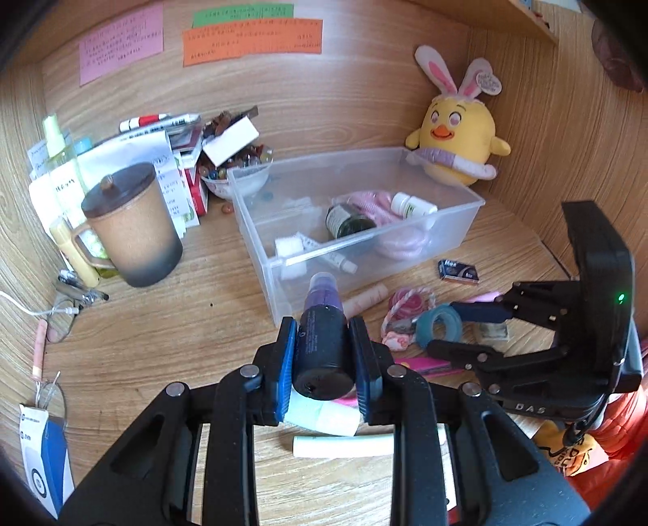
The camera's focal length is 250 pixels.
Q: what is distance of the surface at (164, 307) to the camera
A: 21.4 cm
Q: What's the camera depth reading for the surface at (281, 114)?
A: 34.4 cm
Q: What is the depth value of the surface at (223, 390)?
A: 6.7 cm
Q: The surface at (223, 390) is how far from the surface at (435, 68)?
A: 52.2 cm
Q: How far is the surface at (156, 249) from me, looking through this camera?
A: 21.3 cm
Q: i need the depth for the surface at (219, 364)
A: 18.0 cm
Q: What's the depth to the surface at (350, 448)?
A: 12.9 cm
